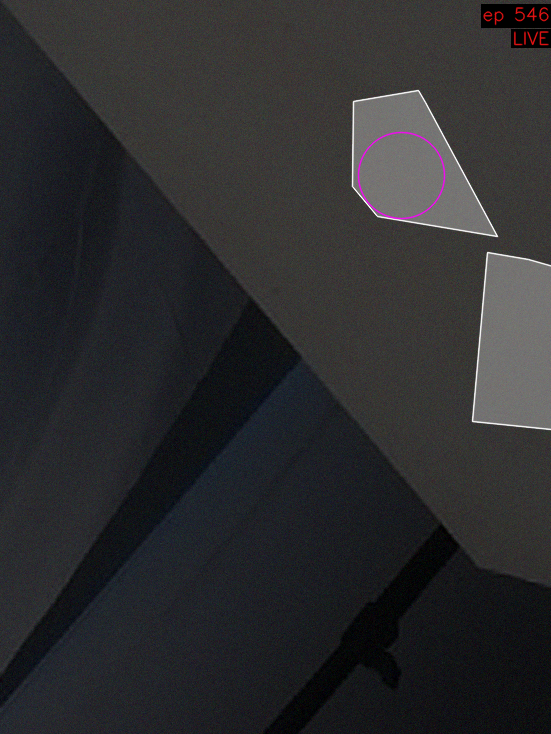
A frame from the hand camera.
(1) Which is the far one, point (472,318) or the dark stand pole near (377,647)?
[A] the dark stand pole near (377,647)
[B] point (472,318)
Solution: [A] the dark stand pole near (377,647)
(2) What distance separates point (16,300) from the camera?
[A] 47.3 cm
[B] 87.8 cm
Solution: [B] 87.8 cm
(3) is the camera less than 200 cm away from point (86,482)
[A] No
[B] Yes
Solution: [B] Yes
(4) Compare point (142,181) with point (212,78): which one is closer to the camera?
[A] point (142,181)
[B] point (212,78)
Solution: [B] point (212,78)
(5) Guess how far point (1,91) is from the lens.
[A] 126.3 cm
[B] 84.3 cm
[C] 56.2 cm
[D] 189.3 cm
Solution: [B] 84.3 cm
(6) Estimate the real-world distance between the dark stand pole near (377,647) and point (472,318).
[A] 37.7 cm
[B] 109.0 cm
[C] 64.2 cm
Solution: [A] 37.7 cm
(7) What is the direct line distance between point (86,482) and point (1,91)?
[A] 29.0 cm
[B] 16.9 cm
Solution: [A] 29.0 cm
